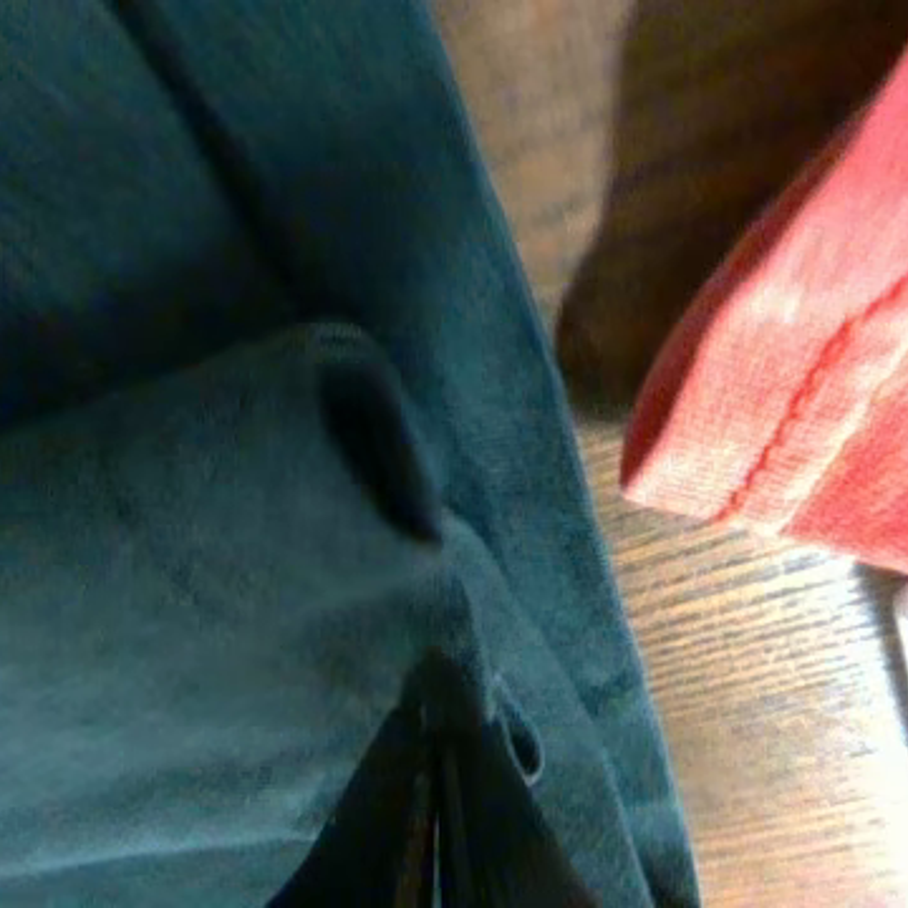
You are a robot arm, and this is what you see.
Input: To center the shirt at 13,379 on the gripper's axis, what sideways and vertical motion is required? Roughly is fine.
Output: 4 cm to the left, 4 cm up
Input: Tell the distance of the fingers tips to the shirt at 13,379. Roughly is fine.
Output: Approx. 6 cm
